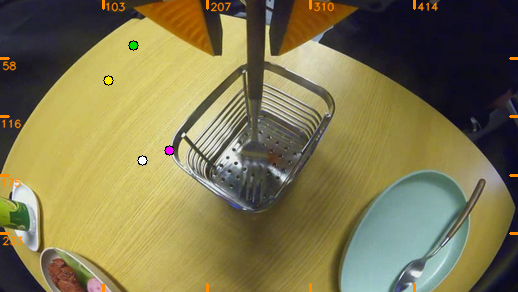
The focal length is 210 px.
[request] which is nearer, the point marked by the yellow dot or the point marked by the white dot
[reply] The point marked by the white dot.
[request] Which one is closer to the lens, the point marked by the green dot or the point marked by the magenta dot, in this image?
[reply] That's the point marked by the magenta dot.
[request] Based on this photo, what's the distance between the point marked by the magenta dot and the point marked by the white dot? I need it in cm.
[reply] Somewhere around 4 cm.
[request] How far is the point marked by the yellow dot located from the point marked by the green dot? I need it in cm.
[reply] Roughly 9 cm.
